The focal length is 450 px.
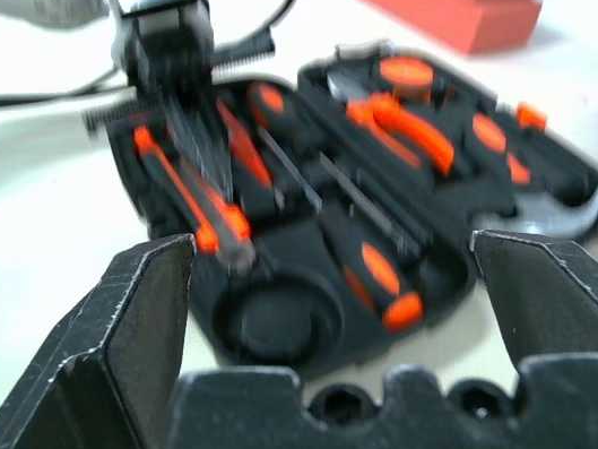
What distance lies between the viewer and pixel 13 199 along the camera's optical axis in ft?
0.96

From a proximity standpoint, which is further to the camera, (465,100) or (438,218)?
(465,100)

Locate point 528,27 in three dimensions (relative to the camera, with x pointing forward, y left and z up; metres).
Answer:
(0.550, -0.284, 0.243)

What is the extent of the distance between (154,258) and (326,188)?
0.20 metres

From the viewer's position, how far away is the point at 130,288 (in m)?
0.07

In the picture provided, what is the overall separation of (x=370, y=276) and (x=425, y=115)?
0.543ft

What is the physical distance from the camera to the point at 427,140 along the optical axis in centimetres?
30.2

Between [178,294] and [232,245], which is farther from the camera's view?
[232,245]

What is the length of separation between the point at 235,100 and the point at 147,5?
9.4cm

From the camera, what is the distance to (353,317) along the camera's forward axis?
0.689 ft

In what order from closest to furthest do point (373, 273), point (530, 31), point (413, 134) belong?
1. point (373, 273)
2. point (413, 134)
3. point (530, 31)

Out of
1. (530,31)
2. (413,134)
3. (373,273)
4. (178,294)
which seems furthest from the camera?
(530,31)

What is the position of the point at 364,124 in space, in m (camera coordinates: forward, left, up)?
(0.309, -0.045, 0.068)

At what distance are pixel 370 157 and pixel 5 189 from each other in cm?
24.2

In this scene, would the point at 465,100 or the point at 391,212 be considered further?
the point at 465,100

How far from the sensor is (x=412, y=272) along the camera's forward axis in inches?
9.40

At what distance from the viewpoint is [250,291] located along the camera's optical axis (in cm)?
22.0

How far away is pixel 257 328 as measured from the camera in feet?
0.68

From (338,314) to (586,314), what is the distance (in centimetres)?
15.3

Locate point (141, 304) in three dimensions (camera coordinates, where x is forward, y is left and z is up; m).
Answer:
(0.069, 0.024, -0.012)

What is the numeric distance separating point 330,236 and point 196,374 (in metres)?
0.20

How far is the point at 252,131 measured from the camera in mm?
314

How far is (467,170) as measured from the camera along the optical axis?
0.934ft
